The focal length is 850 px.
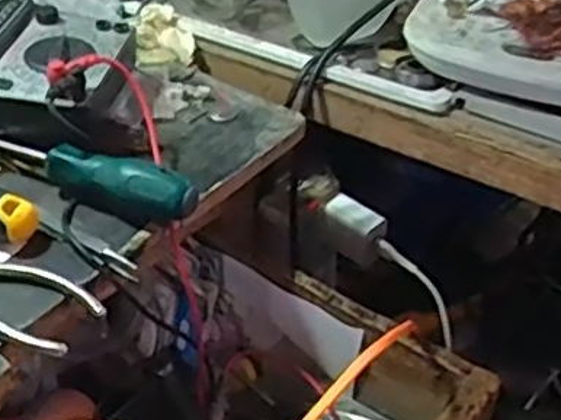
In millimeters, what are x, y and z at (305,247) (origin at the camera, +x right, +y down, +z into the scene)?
(21, 31, 715)

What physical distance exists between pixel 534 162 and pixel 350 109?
127mm

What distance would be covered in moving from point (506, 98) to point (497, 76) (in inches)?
0.68

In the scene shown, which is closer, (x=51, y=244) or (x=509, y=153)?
(x=51, y=244)

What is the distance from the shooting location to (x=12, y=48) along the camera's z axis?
544 millimetres

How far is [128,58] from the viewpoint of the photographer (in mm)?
589

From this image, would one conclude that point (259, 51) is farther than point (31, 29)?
Yes

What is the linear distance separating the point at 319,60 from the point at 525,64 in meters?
0.141

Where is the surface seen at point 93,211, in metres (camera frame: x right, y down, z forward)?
(-0.110, 0.001, 0.493)

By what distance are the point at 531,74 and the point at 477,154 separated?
0.060 m

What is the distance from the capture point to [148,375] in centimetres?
59.8

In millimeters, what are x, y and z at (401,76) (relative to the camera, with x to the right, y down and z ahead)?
(83, -93, 594)

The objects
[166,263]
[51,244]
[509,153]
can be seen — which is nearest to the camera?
[51,244]

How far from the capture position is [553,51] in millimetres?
563

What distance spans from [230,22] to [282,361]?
26.0cm

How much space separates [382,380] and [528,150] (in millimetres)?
174

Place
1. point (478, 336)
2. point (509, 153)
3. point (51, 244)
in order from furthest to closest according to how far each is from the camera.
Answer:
point (478, 336) → point (509, 153) → point (51, 244)

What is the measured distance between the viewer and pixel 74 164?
0.487 meters

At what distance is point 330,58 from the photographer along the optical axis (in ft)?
2.040

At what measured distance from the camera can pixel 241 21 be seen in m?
0.670

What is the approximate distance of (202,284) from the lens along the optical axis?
605mm

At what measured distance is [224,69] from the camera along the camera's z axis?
0.646 metres

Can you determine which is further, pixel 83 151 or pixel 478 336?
pixel 478 336
